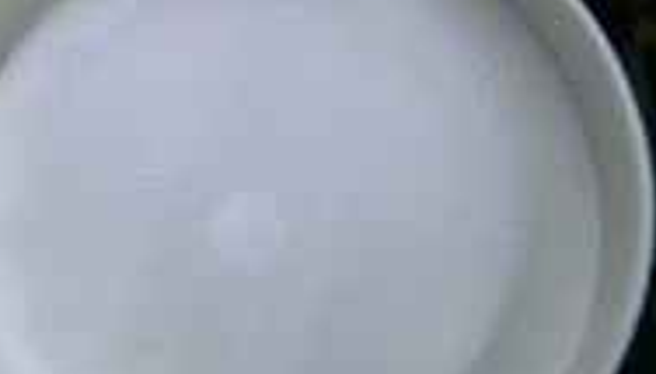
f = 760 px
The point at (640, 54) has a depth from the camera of 125 mm.
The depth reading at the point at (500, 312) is 74 mm.
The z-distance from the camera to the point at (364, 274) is 73 mm.
